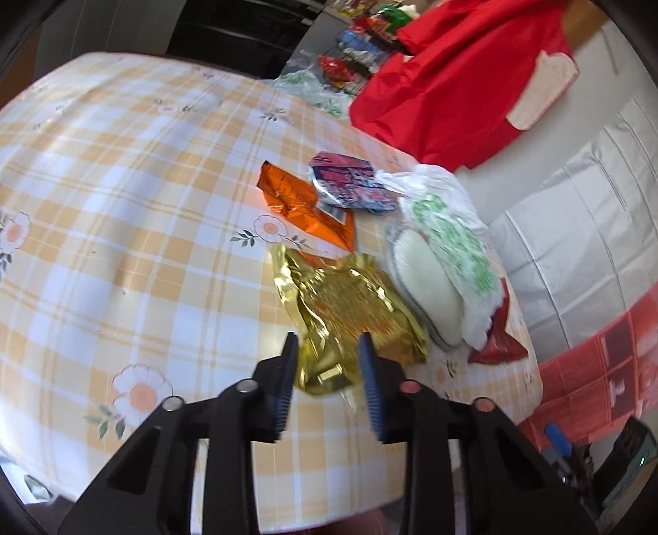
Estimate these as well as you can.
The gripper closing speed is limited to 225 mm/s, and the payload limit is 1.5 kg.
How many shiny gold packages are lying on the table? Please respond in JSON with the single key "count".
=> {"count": 1}
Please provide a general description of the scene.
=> A black two-fingered gripper is positioned over a table covered with a checked, floral cloth. Several crumpled packages and a printed bag are gathered on one side of the table. Beyond the table, a large red fabric-like item and a heap of assorted colourful items are visible.
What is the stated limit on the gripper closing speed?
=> The gripper closing speed is limited to 225 mm/s.
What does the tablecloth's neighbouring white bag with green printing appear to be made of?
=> The white bag with green printing appears to be made of thin plastic.
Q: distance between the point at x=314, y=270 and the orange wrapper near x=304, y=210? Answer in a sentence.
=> I'd say 70 mm.
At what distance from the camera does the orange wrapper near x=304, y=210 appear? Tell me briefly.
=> Roughly 227 mm.
